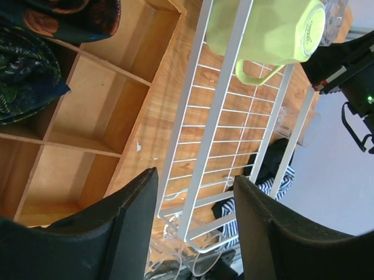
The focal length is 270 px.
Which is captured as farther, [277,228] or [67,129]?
[67,129]

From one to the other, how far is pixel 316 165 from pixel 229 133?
19.10 inches

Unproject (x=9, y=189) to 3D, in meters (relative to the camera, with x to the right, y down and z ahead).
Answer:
(-0.170, 0.047, 0.258)

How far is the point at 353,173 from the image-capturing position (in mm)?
780

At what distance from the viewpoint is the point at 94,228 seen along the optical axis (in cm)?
6.7

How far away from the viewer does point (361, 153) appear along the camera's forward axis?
2.536ft

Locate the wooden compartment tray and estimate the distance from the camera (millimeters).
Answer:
(105, 101), 302 millimeters

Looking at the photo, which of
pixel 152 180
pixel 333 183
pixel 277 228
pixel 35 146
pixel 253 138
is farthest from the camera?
pixel 333 183

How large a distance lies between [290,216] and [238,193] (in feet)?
0.142

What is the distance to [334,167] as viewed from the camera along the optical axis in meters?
0.816

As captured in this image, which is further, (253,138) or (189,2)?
(253,138)

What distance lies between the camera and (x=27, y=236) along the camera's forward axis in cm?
4.1

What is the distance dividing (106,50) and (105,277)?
10.16 inches

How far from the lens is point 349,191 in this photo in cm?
78.3

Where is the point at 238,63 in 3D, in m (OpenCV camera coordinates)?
(0.067, -0.100, 0.348)

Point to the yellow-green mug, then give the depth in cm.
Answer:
(267, 23), 25.4 cm

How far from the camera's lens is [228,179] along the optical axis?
575mm

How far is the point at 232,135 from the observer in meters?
0.530

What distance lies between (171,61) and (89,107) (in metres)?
0.126
